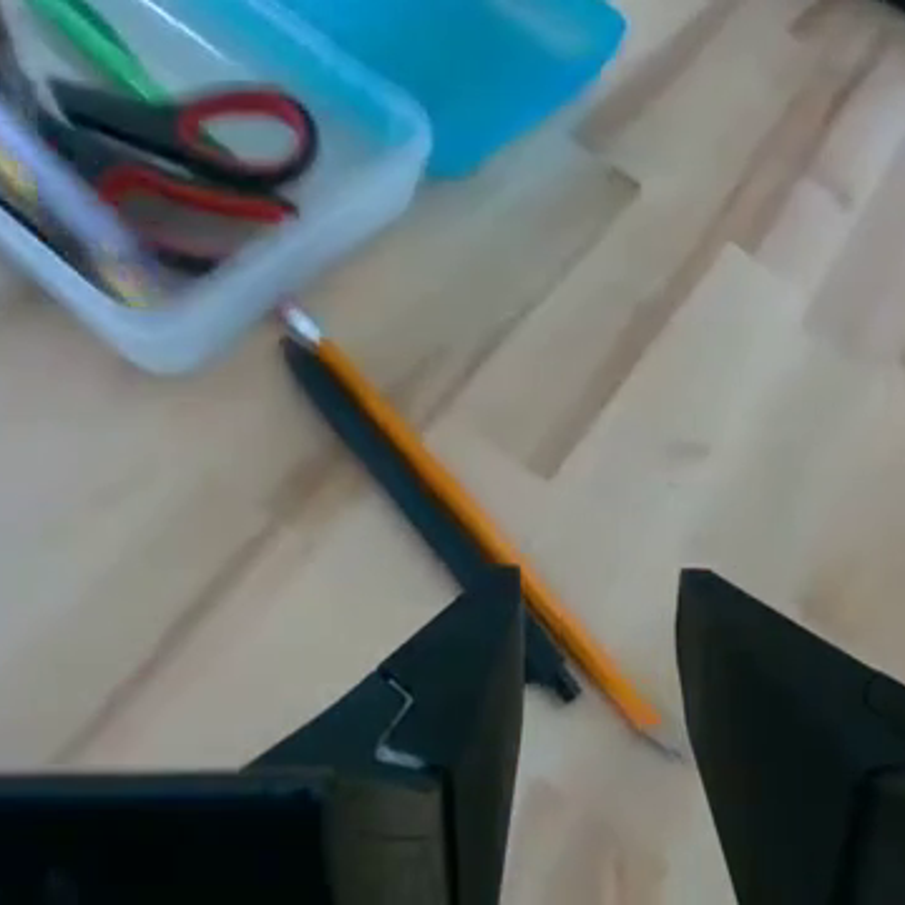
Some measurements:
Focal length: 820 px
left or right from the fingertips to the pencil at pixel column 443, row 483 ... Left
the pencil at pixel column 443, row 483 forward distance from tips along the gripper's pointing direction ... 147 mm
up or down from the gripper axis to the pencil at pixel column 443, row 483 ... Down
